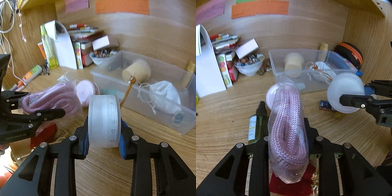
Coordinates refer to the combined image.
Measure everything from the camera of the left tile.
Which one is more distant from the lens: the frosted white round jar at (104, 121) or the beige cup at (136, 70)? the beige cup
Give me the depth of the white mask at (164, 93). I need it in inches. about 7.7 in
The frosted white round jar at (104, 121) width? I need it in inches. about 1.2 in
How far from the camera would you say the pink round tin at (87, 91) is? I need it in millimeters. about 205 mm
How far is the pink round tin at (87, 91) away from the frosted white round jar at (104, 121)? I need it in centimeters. about 12.6 cm
